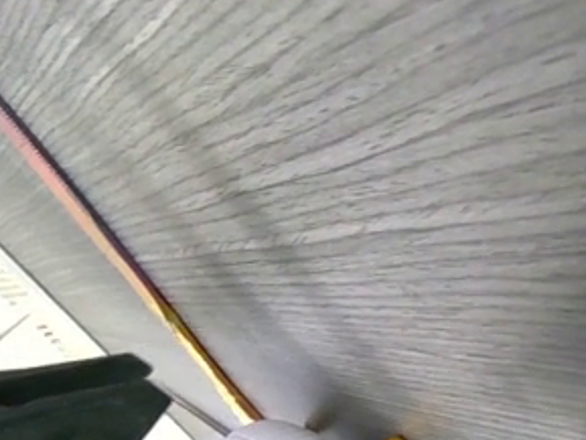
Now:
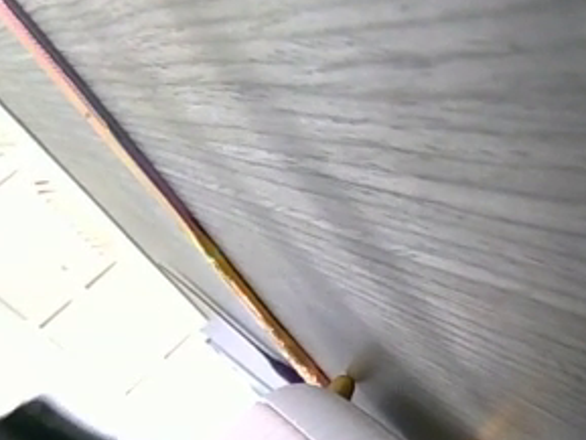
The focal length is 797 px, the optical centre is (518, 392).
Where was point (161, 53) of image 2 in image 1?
[131, 134]
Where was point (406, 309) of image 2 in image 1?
[316, 302]
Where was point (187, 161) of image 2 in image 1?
[159, 237]
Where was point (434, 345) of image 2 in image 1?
[342, 332]
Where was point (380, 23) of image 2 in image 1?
[241, 49]
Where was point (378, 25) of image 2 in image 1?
[240, 51]
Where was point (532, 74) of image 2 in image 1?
[311, 50]
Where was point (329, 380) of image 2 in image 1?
out of view
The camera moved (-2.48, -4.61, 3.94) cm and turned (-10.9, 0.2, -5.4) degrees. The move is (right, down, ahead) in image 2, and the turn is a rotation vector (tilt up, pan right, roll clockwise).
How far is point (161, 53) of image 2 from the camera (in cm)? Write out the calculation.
In image 1: (131, 134)
Lens distortion: small
With the camera's turn undone = (131, 134) rotated by (10.9, -0.2, 5.4) degrees = (128, -88)
Disparity in y = -88 − 53 = -141 px
Pixels from centre = -88 − 392 = -480 px
Depth = (focal length × move down − pixels from centre × move ahead) / disparity = (797 × (-4.61) − (-480) × 3.94) / (-141) = (-3674.17 − (-1891.2)) / (-141) = -1782.97 / (-141) = 12.6 cm
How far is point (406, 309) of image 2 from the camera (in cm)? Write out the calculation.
In image 1: (316, 302)
Lens distortion: small
With the camera's turn undone = (316, 302) rotated by (10.9, -0.2, 5.4) degrees = (321, 123)
Disparity in y = 123 − 309 = -186 px
Pixels from centre = 123 − 392 = -269 px
Depth = (focal length × move down − pixels from centre × move ahead) / disparity = (797 × (-4.61) − (-269) × 3.94) / (-186) = (-3674.17 − (-1059.86)) / (-186) = -2614.31 / (-186) = 14.1 cm
